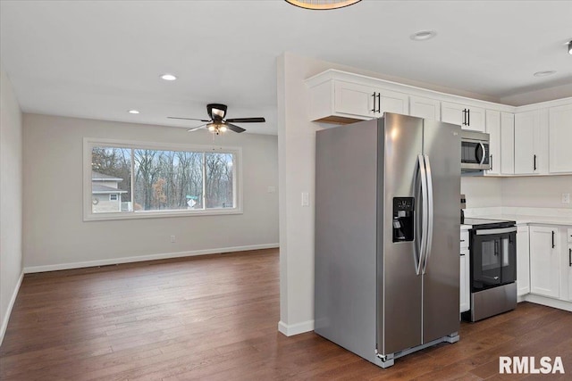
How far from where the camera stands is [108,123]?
20.8ft

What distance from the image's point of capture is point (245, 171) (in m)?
7.70

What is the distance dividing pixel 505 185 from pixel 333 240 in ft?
9.97

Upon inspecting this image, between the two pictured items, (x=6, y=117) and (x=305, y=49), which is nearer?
(x=305, y=49)

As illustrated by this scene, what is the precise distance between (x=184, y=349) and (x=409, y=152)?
2.29 metres

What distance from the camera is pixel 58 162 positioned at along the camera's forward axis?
5.93 metres

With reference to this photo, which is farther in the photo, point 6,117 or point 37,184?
point 37,184

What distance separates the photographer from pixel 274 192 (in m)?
8.05

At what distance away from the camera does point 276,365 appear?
2.65 m

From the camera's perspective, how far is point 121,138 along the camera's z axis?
21.1 ft

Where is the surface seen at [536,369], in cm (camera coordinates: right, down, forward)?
(172, 123, 256)

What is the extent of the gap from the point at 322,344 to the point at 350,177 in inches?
53.6

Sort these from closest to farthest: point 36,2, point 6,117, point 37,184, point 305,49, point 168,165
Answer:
point 36,2 → point 305,49 → point 6,117 → point 37,184 → point 168,165

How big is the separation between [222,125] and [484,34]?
3.47 metres

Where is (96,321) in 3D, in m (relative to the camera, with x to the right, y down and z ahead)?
(-1.83, 1.26, 3.59)

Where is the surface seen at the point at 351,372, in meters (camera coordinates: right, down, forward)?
(0.45, 1.24, 2.53)

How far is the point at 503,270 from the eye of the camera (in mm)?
3693

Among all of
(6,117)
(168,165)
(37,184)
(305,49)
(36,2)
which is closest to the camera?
(36,2)

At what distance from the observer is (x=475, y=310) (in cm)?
346

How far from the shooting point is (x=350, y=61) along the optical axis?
3436 millimetres

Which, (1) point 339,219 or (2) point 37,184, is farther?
(2) point 37,184

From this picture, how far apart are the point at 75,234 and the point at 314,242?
4.58 metres

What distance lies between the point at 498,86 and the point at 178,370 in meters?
4.36
